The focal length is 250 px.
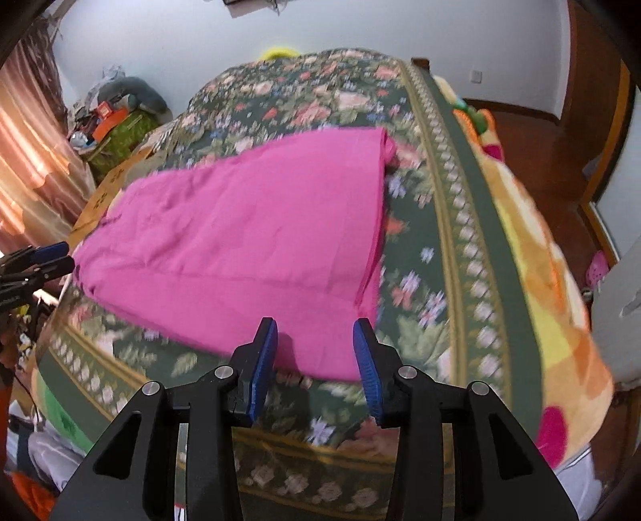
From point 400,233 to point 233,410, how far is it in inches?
6.68

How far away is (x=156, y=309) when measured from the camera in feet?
0.47

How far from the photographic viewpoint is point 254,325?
135mm

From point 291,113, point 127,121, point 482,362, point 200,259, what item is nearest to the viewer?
point 482,362

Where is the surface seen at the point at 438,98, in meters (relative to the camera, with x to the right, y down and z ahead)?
(0.196, -0.261, 0.286)

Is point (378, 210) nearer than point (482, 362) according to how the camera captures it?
No

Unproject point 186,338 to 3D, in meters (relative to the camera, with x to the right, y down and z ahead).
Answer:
(-0.076, 0.044, 0.130)

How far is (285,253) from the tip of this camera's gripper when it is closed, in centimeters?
6.3

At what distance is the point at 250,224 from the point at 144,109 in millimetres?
1816

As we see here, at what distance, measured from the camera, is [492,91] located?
104.6 cm

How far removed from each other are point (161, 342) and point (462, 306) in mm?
194

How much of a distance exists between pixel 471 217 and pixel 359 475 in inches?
8.09

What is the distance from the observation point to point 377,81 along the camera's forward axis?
0.35 metres

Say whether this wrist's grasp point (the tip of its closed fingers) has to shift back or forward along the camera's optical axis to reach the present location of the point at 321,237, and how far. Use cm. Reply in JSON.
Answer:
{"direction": "forward", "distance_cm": 4.4}

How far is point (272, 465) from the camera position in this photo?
0.09m

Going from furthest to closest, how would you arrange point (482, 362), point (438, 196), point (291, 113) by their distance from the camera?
point (291, 113) > point (438, 196) > point (482, 362)

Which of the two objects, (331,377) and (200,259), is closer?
(331,377)

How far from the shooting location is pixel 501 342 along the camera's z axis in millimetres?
110

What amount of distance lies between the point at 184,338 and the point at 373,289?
123 mm

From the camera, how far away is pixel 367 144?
23.3 centimetres

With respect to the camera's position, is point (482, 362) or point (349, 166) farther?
point (349, 166)

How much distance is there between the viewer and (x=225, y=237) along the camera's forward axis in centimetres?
18.3

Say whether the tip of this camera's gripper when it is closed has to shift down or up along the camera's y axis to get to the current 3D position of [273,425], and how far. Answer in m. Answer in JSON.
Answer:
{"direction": "down", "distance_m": 0.042}

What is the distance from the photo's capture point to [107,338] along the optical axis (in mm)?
131

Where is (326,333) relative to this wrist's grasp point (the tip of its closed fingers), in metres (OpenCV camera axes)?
(0.006, 0.001, 0.004)

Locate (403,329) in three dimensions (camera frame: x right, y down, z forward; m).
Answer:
(0.055, 0.039, 0.141)

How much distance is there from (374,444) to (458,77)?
1845mm
